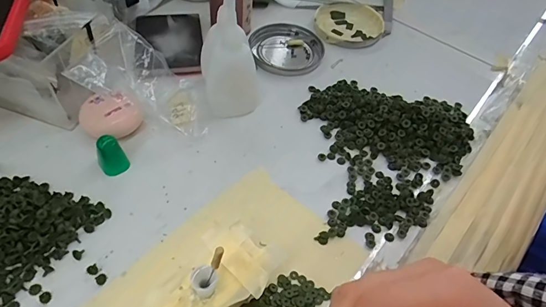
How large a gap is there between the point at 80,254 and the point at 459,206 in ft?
0.916

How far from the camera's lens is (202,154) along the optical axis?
32.1 centimetres

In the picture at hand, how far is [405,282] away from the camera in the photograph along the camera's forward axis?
17.4 cm

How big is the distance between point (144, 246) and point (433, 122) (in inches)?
10.23

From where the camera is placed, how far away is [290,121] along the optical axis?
0.353m

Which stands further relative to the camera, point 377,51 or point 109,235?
point 377,51

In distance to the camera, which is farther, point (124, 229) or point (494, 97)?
point (494, 97)

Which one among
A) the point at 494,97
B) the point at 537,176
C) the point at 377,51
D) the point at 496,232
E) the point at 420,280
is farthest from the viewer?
the point at 377,51

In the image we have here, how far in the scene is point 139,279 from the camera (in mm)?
253

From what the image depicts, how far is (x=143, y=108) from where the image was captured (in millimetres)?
325

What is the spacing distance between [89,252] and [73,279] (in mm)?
19

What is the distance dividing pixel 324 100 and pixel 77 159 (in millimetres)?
220

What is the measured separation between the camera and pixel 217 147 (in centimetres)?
32.5

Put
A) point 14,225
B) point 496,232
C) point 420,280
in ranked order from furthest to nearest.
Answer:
1. point 496,232
2. point 14,225
3. point 420,280

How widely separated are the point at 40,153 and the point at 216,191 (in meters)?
0.144

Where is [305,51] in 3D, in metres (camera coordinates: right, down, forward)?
(0.035, -0.110, 0.420)

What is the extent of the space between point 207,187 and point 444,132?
0.209 m

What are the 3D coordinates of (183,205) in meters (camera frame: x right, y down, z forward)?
(-0.067, 0.039, 0.290)

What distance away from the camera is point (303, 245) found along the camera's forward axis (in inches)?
10.90

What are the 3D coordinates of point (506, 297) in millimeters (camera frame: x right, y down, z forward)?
(130, 81, 216)

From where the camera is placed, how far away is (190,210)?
0.944 feet

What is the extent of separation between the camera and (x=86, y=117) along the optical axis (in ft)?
1.026

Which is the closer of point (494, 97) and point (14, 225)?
point (14, 225)
